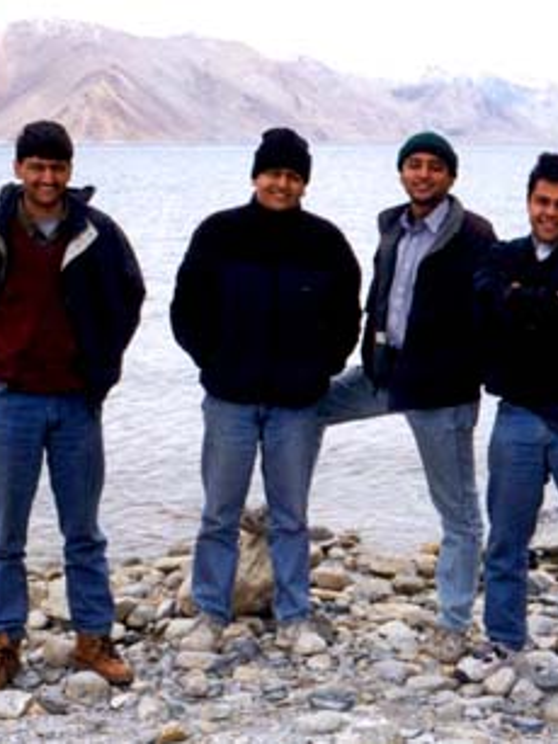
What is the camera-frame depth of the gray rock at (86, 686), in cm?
645.3
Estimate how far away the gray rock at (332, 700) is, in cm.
644.5
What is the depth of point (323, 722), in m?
6.141
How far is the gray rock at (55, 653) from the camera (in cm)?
680.1
